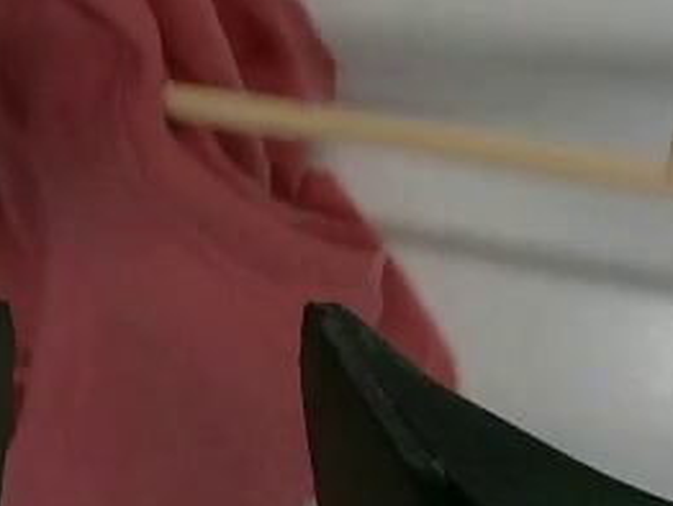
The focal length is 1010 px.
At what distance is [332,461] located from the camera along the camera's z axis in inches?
5.00

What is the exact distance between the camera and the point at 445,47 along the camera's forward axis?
437mm

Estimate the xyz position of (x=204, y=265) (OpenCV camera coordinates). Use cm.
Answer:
(-4.3, 0.4, 32.2)

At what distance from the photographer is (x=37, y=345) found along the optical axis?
356 millimetres

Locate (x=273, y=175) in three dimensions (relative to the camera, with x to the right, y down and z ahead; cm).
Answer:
(-2.6, -3.1, 40.3)

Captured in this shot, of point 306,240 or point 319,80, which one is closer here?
point 306,240

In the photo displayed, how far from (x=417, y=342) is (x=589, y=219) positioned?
81mm

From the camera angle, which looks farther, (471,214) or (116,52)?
(471,214)

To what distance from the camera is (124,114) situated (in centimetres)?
29.0

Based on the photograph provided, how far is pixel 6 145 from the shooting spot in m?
0.308

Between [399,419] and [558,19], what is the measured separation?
353 millimetres

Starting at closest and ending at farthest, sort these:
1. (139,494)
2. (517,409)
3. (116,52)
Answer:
1. (116,52)
2. (139,494)
3. (517,409)

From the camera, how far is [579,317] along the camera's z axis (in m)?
0.405

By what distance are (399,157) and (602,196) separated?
82 millimetres

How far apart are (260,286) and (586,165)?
0.151 meters

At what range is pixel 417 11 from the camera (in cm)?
44.3

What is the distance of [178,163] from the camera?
30.3 centimetres

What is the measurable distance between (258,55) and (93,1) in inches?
4.69

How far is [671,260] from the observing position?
15.67 inches

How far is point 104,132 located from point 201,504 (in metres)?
0.142

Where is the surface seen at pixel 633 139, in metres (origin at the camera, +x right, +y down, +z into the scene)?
(0.112, -0.044, 0.408)

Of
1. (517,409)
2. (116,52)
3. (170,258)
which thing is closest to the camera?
(116,52)

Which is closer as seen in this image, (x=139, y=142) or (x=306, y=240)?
(x=139, y=142)
